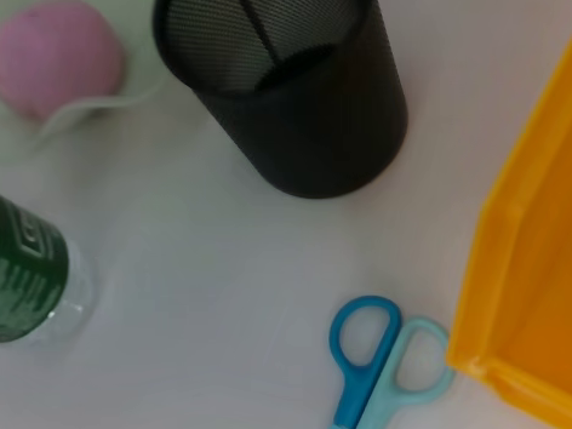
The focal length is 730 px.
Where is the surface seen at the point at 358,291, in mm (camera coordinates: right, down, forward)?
(31, 33, 318)

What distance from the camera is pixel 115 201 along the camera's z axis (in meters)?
0.371

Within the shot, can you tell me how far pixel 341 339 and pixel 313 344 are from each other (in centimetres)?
1.3

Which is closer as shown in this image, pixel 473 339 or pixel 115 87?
pixel 473 339

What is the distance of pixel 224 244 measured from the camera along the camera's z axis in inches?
13.57

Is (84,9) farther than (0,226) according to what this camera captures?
Yes

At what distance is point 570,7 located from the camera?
337 millimetres

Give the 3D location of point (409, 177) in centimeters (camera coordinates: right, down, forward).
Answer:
(5.6, -1.7, 33.0)

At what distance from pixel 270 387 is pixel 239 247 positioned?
0.215 ft

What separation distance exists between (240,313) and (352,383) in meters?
0.061

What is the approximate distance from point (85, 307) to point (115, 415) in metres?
0.052

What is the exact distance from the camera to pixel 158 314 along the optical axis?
34.2 centimetres

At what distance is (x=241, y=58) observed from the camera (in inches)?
13.17

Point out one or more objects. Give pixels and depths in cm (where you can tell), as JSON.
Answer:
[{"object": "empty black mesh pen holder", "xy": [293, 83]}, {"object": "pink peach", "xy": [55, 57], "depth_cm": 35.2}]

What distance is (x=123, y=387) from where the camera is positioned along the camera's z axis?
33.5cm

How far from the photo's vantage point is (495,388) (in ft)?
0.807

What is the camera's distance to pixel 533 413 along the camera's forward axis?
0.831 ft

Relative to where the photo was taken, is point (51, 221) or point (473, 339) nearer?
point (473, 339)
